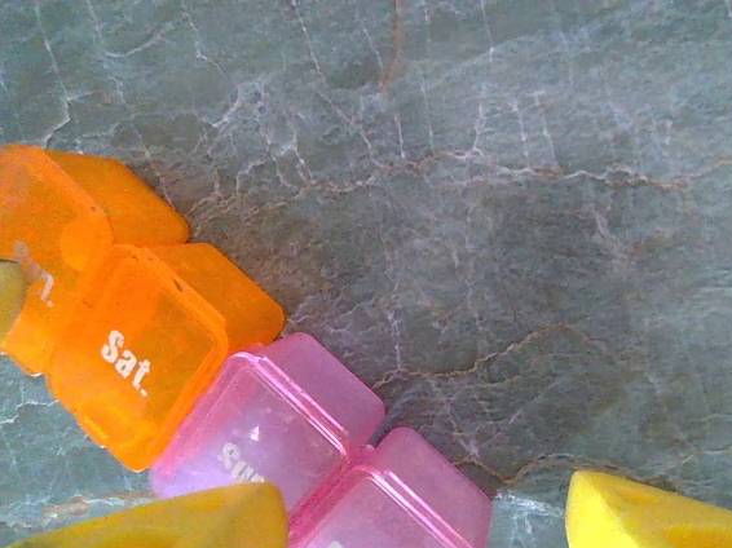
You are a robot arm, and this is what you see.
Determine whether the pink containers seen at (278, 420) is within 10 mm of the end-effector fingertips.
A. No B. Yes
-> A. No
